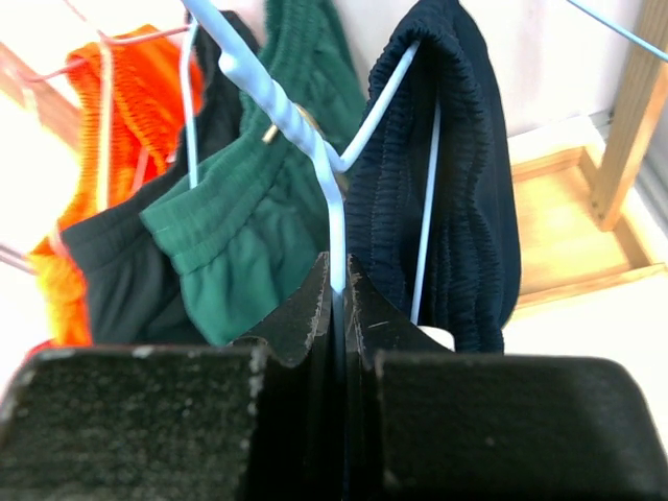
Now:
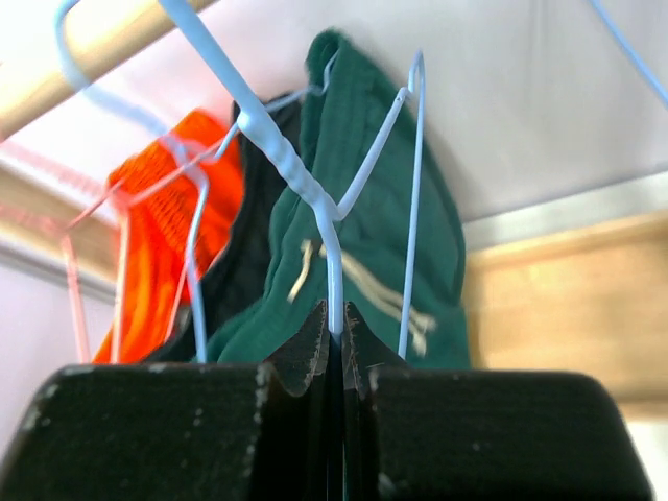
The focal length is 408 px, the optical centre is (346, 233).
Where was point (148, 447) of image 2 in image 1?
on the gripper
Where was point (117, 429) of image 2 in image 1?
on the gripper
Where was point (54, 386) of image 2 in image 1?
on the gripper
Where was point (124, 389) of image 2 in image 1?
on the gripper
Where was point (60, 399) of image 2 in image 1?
on the gripper
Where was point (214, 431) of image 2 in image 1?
on the gripper
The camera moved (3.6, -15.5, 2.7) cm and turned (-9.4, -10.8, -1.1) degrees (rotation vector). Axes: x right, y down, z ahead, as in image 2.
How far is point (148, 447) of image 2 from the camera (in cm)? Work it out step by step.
Match in image 1: it moves with the camera, so can't triangulate
Depth by eye ≈ 3.3 cm
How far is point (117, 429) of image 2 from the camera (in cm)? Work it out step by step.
Match in image 1: it moves with the camera, so can't triangulate
Depth by eye ≈ 3.4 cm
